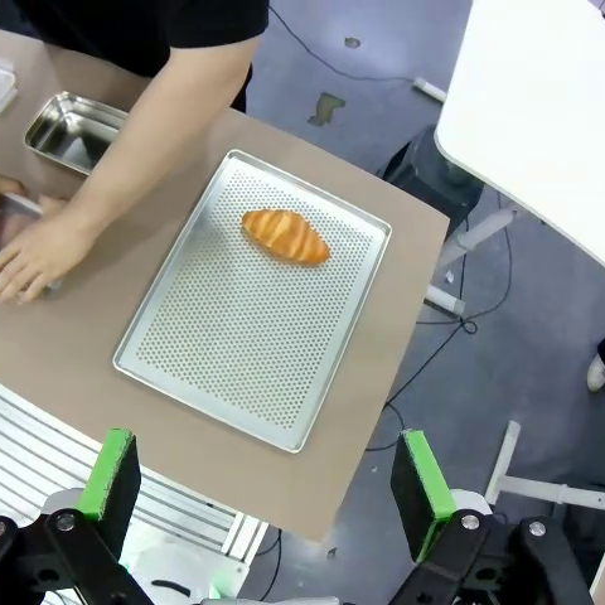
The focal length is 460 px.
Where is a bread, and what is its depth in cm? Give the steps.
Position in the image: (285, 236)
Edges: (243, 229), (325, 242)
Apparent span = sqrt((325 - 243)**2 + (242 - 229)**2) = 83 px
Actual span ~ 12.8 cm
Distance = focal length * actual span / apparent span = 460 * 12.8 / 83 = 70.9 cm
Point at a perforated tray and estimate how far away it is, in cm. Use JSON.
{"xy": [240, 353], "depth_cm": 67.9}
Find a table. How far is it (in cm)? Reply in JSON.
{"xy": [24, 353], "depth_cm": 63.6}
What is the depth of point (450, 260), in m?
1.33
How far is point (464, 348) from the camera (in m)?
1.69
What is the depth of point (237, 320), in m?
0.69
